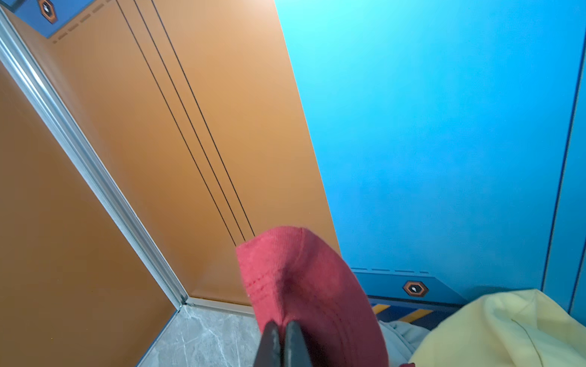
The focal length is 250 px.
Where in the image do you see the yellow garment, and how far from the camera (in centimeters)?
[515,354], 29.5 centimeters

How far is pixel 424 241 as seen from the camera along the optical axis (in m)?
0.460

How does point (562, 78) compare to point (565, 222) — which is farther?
point (565, 222)

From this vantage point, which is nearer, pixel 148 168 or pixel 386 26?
pixel 386 26

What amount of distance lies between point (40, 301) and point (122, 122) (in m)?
0.434

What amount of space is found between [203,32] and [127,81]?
219 millimetres

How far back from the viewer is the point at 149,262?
2.568 ft

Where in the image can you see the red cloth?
[305, 283]

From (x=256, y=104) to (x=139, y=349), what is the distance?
0.791m

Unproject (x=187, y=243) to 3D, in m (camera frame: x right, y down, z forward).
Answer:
(-0.310, 0.164, 0.720)

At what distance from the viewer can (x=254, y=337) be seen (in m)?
0.649

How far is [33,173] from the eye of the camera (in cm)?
56.1

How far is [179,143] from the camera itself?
21.18 inches

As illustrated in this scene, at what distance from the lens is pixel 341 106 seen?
391 mm

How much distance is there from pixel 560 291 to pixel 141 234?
3.131ft

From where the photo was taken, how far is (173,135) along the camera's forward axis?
1.750ft

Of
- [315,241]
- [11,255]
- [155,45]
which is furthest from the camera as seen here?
[11,255]

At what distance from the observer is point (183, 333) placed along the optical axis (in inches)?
28.59

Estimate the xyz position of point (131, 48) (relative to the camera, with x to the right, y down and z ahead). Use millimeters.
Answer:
(-301, -235, 462)
